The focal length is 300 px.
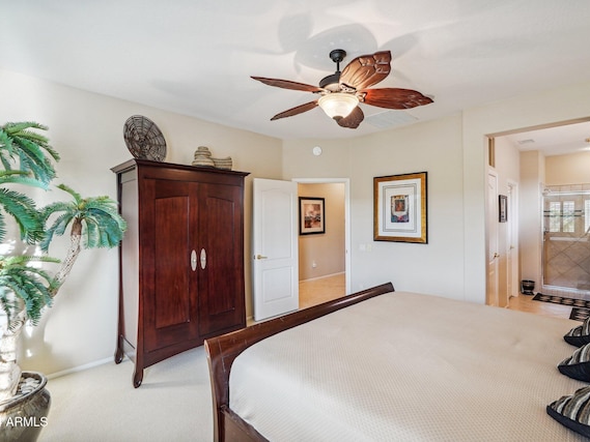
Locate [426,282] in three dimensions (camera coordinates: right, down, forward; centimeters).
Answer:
(167, 77, 373)

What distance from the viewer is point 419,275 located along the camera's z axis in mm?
3795

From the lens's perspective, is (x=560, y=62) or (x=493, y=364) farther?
(x=560, y=62)

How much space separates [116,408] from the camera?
225cm

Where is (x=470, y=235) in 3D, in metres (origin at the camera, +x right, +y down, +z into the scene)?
(1.98, 0.16, 3.30)

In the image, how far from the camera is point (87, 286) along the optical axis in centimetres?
286

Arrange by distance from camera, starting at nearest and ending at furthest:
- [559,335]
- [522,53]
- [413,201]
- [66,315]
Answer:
[559,335] → [522,53] → [66,315] → [413,201]

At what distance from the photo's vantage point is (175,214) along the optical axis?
9.16 ft

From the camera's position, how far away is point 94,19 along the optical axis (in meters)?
1.85

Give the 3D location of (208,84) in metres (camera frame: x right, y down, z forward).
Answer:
(-0.76, -1.22, 2.70)

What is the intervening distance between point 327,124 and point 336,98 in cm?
194

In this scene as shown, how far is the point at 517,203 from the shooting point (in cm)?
516

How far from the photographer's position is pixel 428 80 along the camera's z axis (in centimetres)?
259

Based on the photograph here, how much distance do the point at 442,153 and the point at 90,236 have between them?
3.72 meters

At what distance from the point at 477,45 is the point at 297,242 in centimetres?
311

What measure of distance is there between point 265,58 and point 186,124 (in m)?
1.66

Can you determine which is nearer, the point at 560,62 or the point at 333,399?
the point at 333,399

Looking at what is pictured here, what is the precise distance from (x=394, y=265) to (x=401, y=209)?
30.4 inches

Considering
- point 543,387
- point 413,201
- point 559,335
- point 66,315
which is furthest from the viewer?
point 413,201

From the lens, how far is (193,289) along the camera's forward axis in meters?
2.91

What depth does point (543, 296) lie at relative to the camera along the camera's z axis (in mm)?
5012

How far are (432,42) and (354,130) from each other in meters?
2.12

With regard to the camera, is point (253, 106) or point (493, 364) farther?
point (253, 106)
